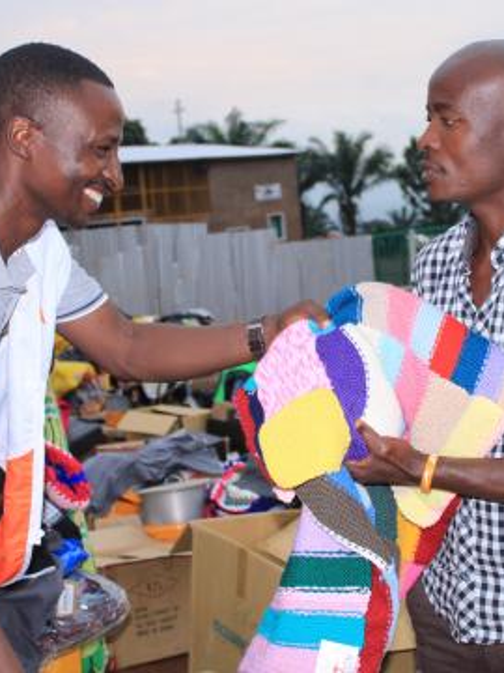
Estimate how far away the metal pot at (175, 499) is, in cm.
487.5
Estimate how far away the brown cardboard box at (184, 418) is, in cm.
688.3
